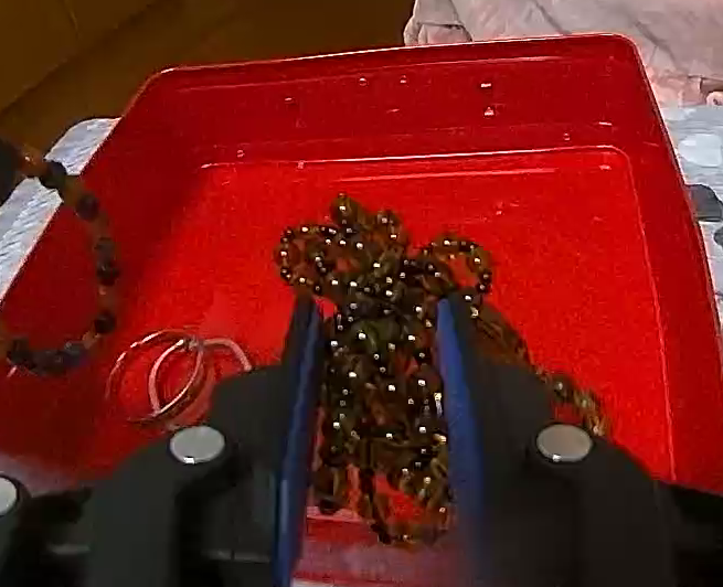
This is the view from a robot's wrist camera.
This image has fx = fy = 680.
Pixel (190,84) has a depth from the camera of 336 millimetres.
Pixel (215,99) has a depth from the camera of 342 millimetres.
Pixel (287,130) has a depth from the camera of 350 millimetres.
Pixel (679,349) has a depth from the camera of 224 millimetres.
